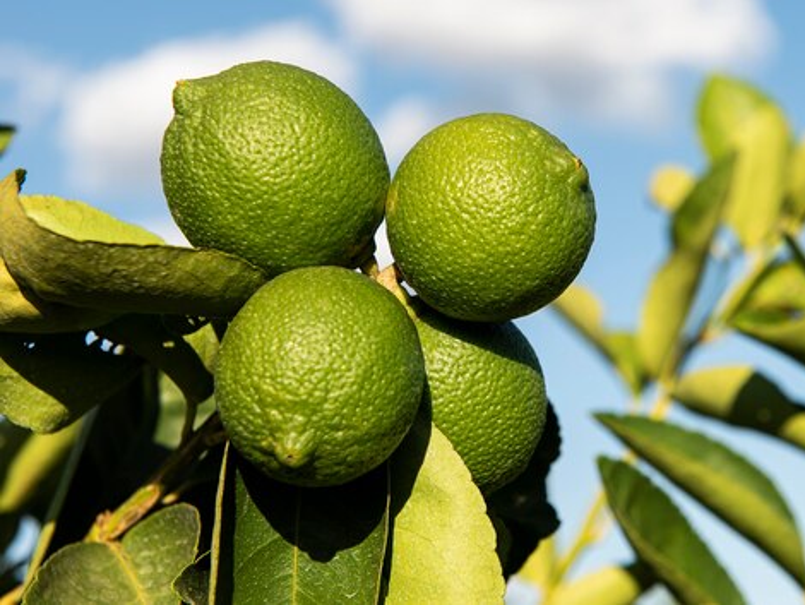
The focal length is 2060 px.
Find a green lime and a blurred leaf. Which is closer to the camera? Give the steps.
Green lime: pixel (273, 167), depth ≈ 46.8 cm
Blurred leaf: pixel (682, 269), depth ≈ 78.9 cm
Compare the depths: 46.8 < 78.9
Closer: green lime
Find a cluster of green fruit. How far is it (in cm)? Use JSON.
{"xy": [374, 319], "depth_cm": 45.8}
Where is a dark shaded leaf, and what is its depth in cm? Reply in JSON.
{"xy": [720, 485], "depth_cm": 68.6}
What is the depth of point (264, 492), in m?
0.472
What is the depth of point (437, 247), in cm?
47.1
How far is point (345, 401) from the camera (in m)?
0.452
